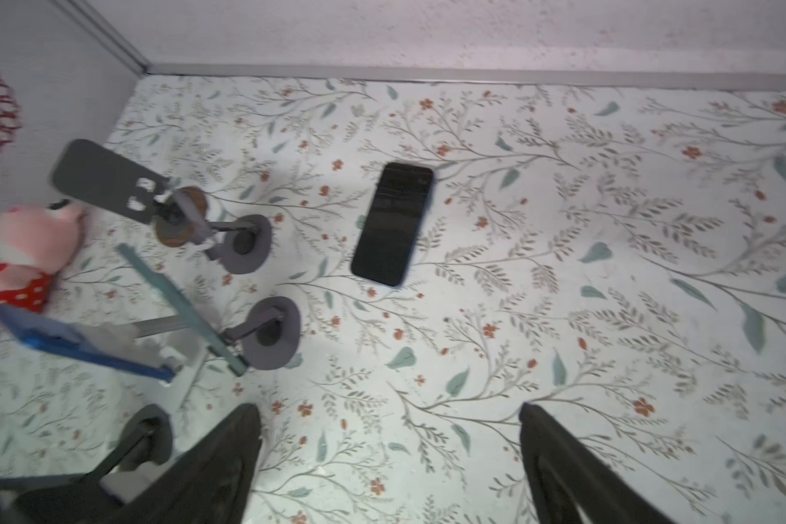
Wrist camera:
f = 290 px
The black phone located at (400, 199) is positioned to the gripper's right.
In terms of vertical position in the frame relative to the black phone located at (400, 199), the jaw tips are further down.
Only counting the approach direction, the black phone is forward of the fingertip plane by 29.1 centimetres.
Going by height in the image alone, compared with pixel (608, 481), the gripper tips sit higher.
